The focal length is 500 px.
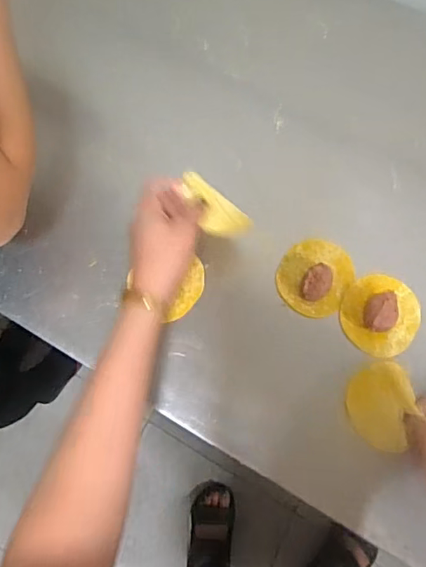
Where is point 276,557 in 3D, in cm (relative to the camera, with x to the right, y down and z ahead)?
(13.6, 59.4, 121.8)

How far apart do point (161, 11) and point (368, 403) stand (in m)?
0.54

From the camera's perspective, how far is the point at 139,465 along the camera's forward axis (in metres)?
1.25

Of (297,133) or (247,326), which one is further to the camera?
(297,133)

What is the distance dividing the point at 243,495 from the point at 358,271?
849 mm

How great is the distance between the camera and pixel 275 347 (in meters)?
0.54

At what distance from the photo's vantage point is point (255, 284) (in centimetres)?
55.0

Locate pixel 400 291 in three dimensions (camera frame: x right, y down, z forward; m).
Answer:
(0.199, 0.006, 0.554)

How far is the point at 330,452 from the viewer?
520 mm

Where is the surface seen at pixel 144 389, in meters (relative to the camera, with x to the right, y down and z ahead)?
(-0.054, 0.080, 0.407)

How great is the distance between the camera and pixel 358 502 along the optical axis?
51.0cm

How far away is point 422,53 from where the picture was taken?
1.989 feet

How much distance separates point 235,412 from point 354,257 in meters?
0.21

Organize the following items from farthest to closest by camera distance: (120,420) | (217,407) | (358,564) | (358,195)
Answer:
(358,564) → (358,195) → (217,407) → (120,420)

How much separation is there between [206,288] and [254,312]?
0.186 feet

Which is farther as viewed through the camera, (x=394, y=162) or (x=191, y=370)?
(x=394, y=162)

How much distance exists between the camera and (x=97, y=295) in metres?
0.55

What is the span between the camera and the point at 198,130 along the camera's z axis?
1.959 feet

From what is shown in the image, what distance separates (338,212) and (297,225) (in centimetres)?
5.2

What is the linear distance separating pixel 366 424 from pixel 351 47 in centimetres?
44.4

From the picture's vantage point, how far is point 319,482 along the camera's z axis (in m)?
0.52

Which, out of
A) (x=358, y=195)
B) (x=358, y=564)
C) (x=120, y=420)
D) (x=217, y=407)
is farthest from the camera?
(x=358, y=564)

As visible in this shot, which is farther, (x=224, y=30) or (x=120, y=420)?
(x=224, y=30)
